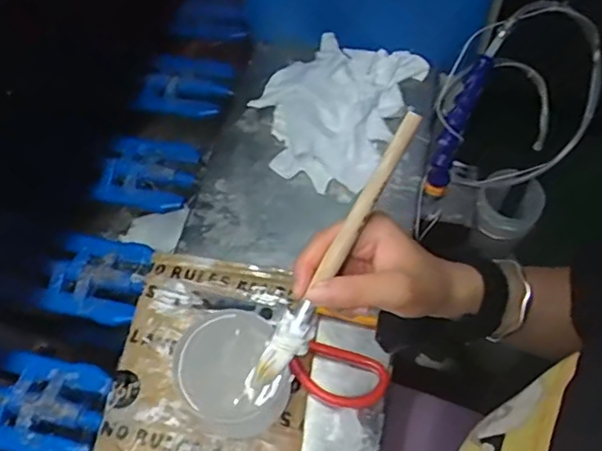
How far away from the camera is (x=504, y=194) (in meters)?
0.69

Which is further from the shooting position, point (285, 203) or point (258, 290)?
point (285, 203)

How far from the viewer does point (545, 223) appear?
27.62 inches

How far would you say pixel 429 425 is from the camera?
637mm

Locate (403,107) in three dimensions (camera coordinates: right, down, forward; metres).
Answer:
(0.126, -0.145, 0.707)

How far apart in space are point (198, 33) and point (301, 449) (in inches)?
26.45

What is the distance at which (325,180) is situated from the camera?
0.65 meters

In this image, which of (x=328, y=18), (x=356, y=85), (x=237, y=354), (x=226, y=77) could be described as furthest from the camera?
(x=328, y=18)

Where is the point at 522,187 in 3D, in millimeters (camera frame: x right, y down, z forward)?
(263, -45, 684)

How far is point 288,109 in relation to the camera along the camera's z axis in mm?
687

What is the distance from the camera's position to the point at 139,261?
652 mm

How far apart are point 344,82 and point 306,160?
11.9 cm

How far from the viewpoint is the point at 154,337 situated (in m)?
0.55

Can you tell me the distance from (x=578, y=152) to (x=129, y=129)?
786mm

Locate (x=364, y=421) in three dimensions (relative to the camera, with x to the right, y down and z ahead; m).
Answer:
(0.056, 0.175, 0.512)

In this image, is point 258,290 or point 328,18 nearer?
point 258,290

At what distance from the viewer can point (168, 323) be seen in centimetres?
55.5

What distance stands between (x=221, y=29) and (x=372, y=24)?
45.3 centimetres

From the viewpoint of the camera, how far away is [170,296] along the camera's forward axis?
56.7 cm

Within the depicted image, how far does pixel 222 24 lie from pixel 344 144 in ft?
1.15

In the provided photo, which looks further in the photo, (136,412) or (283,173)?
(283,173)

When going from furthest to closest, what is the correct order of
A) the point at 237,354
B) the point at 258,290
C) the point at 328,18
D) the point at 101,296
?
the point at 328,18, the point at 101,296, the point at 258,290, the point at 237,354

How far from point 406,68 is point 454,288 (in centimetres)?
45.0
